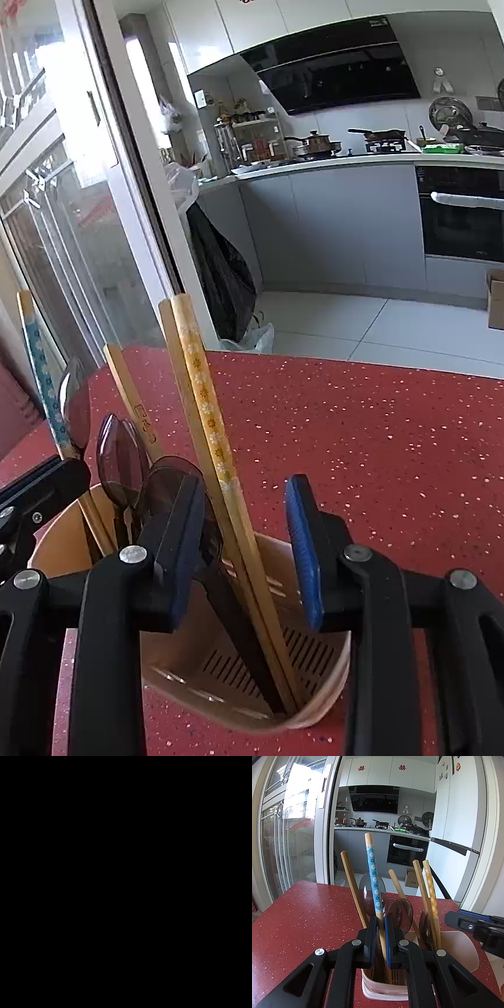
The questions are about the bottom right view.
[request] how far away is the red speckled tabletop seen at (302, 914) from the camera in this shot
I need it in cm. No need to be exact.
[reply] 31 cm, roughly.
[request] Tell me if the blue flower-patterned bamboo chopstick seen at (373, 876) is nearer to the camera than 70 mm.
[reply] No.
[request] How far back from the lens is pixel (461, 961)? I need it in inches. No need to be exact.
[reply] Roughly 5 in.
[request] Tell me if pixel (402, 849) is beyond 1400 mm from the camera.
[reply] Yes.
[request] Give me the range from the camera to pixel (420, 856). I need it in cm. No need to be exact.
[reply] Approximately 175 cm.
